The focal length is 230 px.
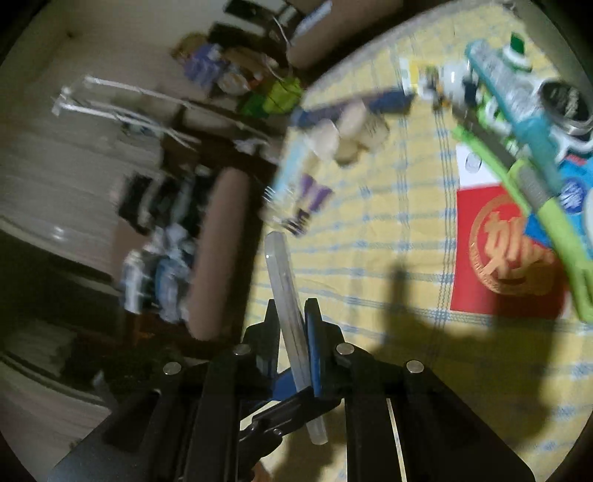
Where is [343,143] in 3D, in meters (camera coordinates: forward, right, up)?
(0.243, 0.061, 0.120)

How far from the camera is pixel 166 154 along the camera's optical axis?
3.894 feet

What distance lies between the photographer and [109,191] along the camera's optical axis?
43.69 inches

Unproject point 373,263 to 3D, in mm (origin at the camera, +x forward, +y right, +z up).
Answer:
(213, 80, -17)

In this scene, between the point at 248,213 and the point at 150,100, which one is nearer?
the point at 248,213

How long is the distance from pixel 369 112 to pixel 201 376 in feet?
0.91

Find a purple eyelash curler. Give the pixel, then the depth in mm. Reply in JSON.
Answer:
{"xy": [311, 200], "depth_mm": 322}

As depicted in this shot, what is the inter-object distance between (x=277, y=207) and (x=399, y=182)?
23.0cm

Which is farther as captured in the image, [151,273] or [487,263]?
[151,273]

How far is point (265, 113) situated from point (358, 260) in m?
1.49

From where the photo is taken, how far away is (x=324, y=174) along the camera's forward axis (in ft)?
1.05

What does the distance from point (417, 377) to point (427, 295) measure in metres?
0.12

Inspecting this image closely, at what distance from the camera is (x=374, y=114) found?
224 mm

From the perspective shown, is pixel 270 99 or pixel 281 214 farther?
pixel 270 99

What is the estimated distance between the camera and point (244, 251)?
0.89 metres

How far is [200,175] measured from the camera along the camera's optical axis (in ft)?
3.12

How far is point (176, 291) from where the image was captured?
834mm

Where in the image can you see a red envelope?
(497, 256)

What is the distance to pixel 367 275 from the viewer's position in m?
0.22
